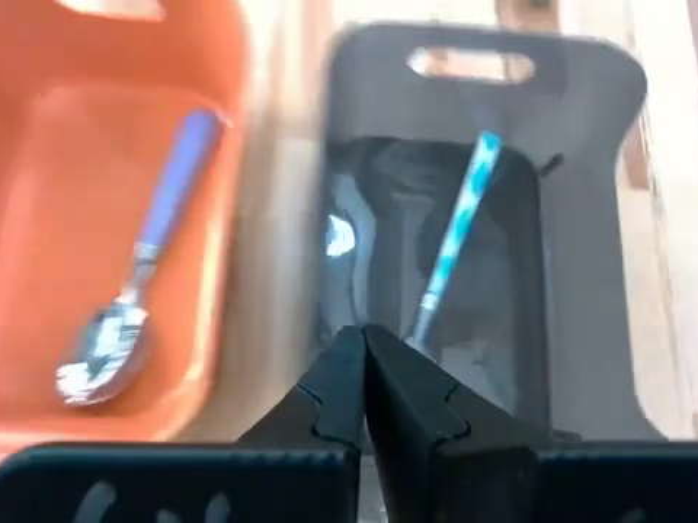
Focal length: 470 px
Depth to the spot at pixel (348, 286), please. In millimetres, please. Reply in plain English.
Roughly 258 mm.
distance from camera to the spot at pixel (611, 266) (millimetres)? Reply in plain English.
I'd say 272 mm.
What's the camera's distance to the spot at pixel (102, 371) (millimetres)? Reply in plain English.
Roughly 214 mm from the viewpoint.
